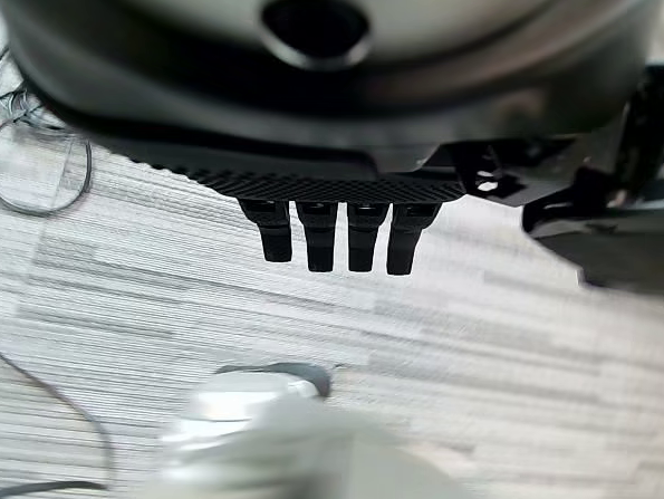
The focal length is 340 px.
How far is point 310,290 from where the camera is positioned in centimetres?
64.2

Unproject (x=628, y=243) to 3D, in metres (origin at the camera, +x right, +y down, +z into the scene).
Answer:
(0.067, -0.001, 0.071)

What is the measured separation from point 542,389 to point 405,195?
840 mm

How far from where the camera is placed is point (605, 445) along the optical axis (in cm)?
72.6

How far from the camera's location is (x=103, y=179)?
60.1 cm

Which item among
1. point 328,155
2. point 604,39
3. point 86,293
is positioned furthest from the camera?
point 86,293

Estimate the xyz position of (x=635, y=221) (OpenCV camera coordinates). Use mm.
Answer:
(63, -6, 66)

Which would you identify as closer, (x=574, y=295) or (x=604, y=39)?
(x=604, y=39)

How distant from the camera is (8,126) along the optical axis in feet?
1.896

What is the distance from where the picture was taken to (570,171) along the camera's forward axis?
6.5 cm

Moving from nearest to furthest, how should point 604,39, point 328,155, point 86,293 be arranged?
point 604,39, point 328,155, point 86,293

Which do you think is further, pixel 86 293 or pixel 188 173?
pixel 86 293

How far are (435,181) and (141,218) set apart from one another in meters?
0.633

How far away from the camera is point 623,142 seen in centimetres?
6.1

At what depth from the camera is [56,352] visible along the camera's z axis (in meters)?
0.565

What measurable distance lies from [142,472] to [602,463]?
0.966m

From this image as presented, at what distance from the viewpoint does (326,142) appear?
0.064 metres

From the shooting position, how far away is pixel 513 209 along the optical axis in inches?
29.38

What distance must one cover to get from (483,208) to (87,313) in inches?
30.53

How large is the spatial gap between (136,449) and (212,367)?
17.1 cm

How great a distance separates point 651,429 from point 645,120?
1.107 m

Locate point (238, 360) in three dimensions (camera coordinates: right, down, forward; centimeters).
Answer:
(-16.5, 19.6, 60.5)
